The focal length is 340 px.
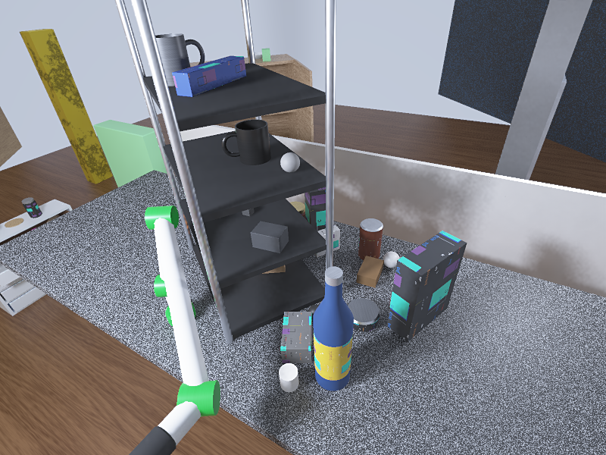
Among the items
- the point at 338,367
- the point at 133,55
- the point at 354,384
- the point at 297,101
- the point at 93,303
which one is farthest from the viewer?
the point at 93,303

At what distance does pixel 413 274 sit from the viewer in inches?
27.34

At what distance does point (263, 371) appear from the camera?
755mm

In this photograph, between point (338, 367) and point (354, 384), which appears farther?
point (354, 384)

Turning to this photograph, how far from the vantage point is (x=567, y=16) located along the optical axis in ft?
6.013

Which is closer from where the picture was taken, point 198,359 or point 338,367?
point 198,359

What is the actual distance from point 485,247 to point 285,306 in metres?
0.743

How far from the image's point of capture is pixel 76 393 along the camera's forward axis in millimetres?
1660

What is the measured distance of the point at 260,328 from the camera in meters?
0.849

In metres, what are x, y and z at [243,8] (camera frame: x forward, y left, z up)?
(0.839, 0.147, 0.540)

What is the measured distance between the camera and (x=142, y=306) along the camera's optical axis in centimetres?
92.6

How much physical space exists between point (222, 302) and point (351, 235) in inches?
21.65

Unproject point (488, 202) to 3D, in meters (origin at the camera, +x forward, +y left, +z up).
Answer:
(1.082, -0.591, 0.081)

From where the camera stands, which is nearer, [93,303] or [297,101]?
[297,101]

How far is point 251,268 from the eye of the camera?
75.6 cm

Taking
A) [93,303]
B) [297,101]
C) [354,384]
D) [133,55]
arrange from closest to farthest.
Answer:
[297,101] → [354,384] → [133,55] → [93,303]

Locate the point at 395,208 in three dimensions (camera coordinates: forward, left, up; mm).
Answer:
(1271, -345, 70)

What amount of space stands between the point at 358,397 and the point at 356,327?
0.165m

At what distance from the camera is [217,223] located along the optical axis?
908 millimetres

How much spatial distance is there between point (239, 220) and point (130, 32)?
494 mm

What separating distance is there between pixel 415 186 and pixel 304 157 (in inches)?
17.55

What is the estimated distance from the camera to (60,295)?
3.197ft

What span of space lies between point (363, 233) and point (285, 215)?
0.770 ft
